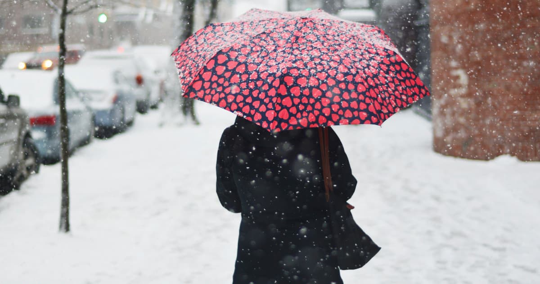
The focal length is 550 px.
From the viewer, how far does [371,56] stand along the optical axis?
2742mm

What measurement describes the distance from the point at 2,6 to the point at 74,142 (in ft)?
13.6

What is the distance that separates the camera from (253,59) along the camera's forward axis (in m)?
2.52

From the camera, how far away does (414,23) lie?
14.9 meters

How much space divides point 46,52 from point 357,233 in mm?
21562

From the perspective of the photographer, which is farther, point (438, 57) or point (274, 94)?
point (438, 57)

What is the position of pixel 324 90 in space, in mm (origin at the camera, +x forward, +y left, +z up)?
(2412, -236, 225)

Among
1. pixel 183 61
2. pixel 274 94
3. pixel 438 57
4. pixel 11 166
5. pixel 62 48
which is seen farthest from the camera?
pixel 438 57

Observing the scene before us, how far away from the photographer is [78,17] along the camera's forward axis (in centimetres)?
3509

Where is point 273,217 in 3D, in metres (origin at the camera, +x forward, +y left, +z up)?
(2.57, -0.02, -0.35)

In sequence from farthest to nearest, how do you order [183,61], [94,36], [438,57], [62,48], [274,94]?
[94,36] → [438,57] → [62,48] → [183,61] → [274,94]

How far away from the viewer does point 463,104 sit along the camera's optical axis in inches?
334

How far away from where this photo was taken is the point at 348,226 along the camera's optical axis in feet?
8.64

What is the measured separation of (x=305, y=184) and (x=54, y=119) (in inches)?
273

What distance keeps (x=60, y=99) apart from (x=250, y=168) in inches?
142

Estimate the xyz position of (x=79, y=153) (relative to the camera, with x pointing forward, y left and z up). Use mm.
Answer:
(10258, 3534, -213)

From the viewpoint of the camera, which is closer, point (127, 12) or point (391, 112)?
point (391, 112)

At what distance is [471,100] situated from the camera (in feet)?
27.5

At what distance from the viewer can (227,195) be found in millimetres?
2811

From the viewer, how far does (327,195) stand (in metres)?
2.54

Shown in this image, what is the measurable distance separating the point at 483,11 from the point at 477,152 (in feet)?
6.87

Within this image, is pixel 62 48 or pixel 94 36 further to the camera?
pixel 94 36

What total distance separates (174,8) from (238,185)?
12.4 m
